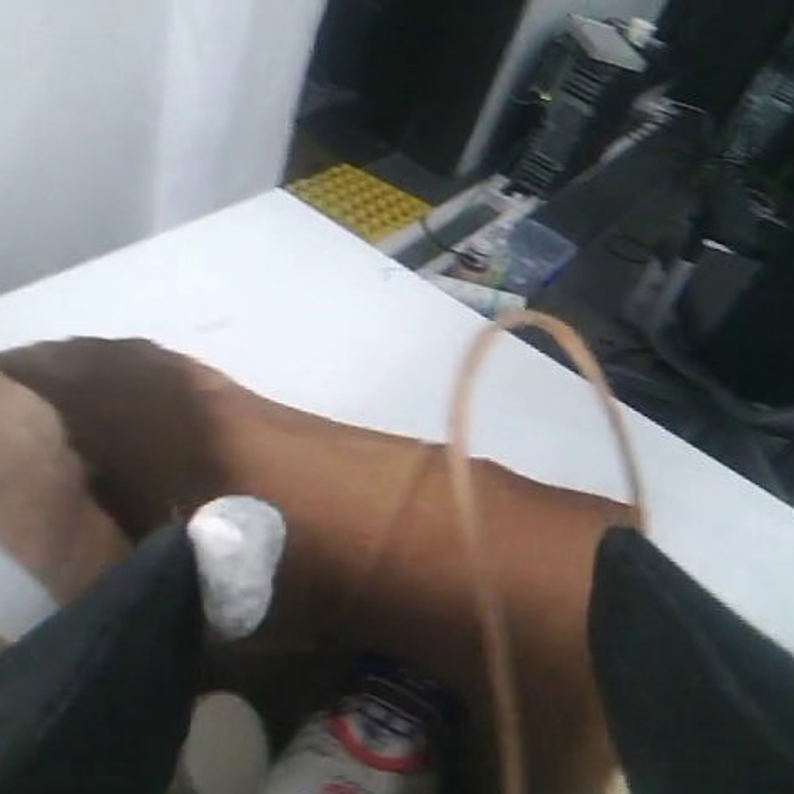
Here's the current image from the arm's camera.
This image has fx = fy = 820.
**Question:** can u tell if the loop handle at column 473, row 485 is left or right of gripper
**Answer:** right

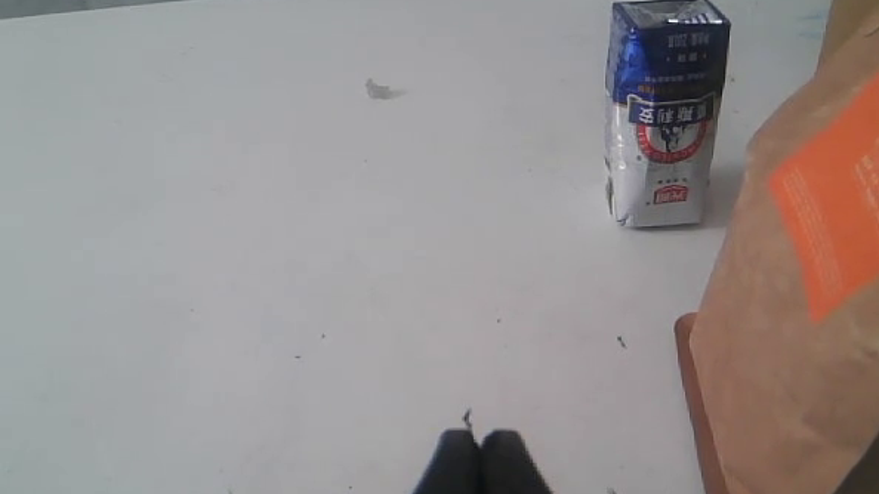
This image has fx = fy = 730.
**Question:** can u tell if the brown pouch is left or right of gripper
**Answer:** right

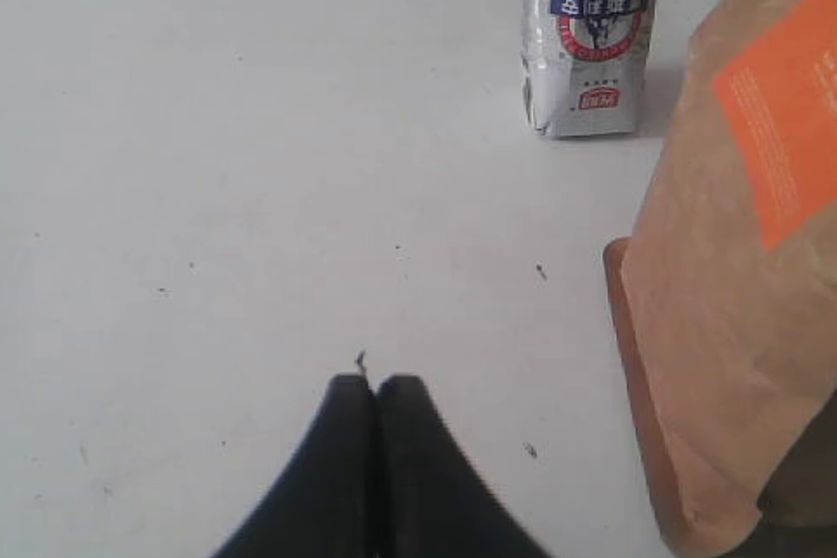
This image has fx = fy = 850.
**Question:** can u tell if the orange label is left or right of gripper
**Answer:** right

